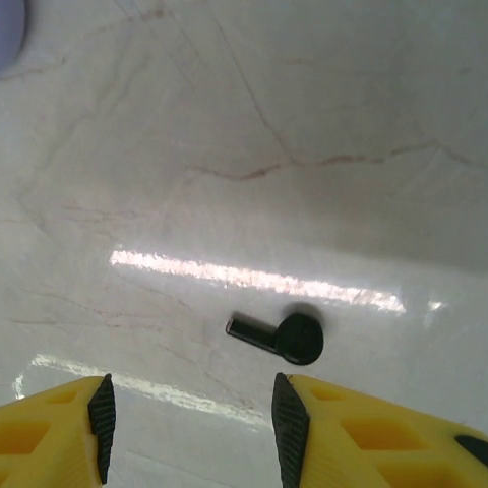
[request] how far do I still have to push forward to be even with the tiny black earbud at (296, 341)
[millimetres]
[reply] 34 millimetres.
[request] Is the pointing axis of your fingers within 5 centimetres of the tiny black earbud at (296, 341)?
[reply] Yes.
